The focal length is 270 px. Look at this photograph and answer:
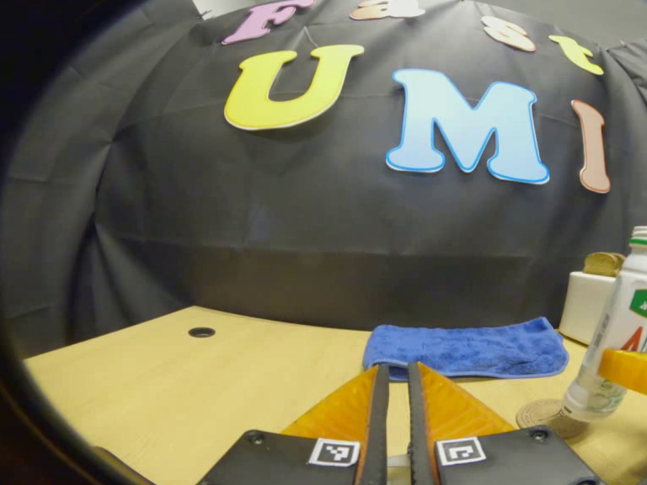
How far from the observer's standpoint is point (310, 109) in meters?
0.69

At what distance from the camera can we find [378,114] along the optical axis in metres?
0.65

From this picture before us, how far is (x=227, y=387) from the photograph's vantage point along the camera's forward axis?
13.61 inches

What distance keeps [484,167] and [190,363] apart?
828 millimetres

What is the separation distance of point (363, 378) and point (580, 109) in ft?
3.30

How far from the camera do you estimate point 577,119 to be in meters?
0.48

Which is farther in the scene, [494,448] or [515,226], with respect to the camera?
[515,226]

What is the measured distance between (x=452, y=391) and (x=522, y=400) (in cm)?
32.2

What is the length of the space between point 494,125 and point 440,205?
1.034 feet

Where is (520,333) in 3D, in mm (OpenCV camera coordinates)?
(414, 232, 447)

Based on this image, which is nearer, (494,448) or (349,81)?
(494,448)

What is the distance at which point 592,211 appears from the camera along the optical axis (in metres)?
0.48

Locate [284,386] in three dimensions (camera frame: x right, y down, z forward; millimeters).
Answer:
(-77, 249, 372)

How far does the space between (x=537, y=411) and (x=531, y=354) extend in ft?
0.57

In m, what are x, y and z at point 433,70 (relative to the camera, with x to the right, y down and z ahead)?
(0.276, -0.591, 0.608)

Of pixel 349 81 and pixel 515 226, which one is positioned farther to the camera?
pixel 349 81

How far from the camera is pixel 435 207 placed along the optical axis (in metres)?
0.62

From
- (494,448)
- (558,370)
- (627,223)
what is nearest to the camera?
(494,448)

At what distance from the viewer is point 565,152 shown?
0.50 m

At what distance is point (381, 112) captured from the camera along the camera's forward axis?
65.2 centimetres

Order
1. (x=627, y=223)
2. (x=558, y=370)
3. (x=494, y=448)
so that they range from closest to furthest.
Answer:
(x=494, y=448)
(x=558, y=370)
(x=627, y=223)

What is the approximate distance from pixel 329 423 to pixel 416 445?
0.03m

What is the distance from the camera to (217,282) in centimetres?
76.1
